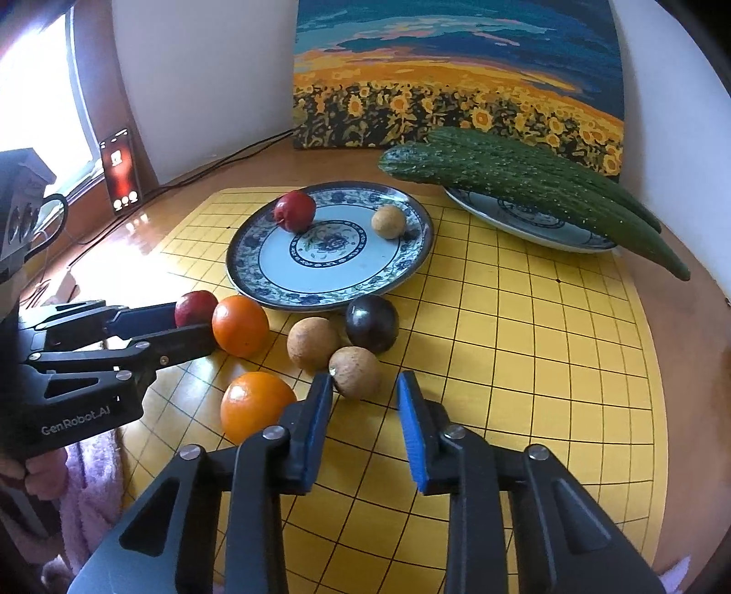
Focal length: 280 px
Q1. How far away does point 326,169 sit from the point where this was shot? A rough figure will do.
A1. 31 centimeters

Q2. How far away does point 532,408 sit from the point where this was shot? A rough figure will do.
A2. 11 centimeters

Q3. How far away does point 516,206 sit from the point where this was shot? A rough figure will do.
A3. 22 centimeters

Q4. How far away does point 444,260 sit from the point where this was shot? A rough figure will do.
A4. 18 centimeters

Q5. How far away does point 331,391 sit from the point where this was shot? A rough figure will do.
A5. 11 centimeters

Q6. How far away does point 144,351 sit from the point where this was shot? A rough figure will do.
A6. 10 centimeters

